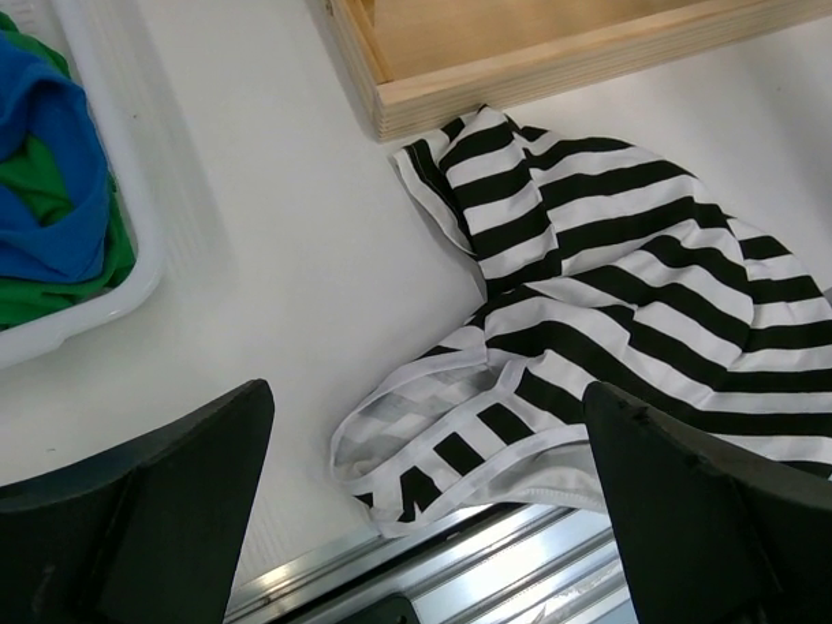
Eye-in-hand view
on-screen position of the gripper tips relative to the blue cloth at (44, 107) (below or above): below
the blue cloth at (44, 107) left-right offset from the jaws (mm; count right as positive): -222
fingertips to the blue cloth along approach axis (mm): 205
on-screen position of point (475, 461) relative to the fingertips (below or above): below
